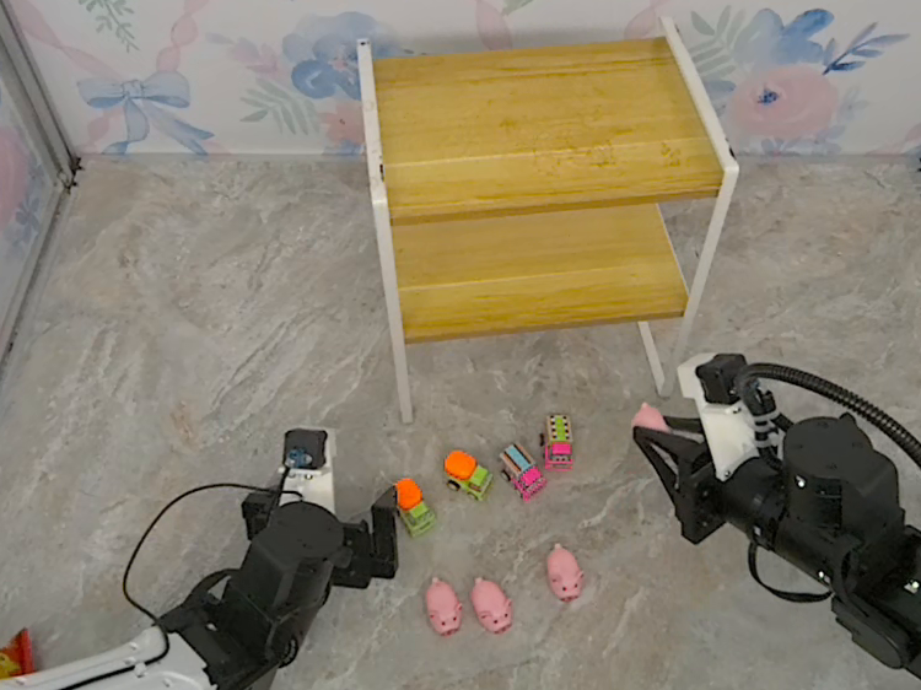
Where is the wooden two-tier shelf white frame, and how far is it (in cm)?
(507, 173), 76.1 cm
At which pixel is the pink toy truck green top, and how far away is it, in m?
(560, 448), 0.935 m
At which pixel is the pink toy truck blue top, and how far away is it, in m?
(516, 463), 0.920 m
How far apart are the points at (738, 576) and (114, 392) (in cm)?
67.8
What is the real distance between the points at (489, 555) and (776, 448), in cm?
30.6
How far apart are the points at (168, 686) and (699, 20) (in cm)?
89.5
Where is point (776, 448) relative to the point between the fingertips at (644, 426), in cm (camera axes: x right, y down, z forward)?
9.3, 0.6, -6.3
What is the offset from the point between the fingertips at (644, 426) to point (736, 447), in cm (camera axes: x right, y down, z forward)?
4.8, -0.3, -10.3
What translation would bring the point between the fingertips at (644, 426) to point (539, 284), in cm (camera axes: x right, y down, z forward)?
-8.1, -12.1, 10.4
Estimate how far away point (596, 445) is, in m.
0.967
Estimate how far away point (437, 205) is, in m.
0.738
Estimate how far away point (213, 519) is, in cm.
91.7
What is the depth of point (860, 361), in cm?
103.7
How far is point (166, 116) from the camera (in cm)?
120.7
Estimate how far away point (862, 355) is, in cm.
103.9
